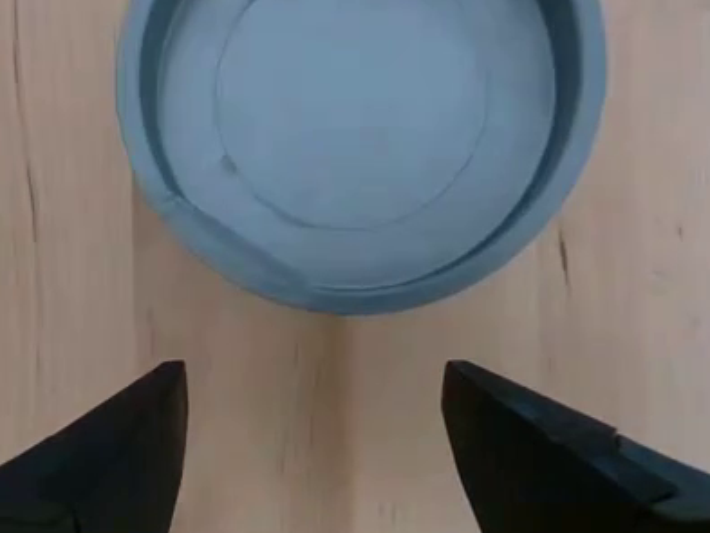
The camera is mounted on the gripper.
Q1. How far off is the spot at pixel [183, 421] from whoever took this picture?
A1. 96 mm

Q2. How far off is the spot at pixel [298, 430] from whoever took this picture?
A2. 134 mm

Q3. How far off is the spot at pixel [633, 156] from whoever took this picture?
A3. 138 mm

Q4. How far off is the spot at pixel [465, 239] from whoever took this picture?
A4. 82 mm

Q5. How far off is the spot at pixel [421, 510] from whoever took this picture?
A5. 135 mm

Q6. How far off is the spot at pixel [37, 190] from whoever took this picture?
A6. 134 mm

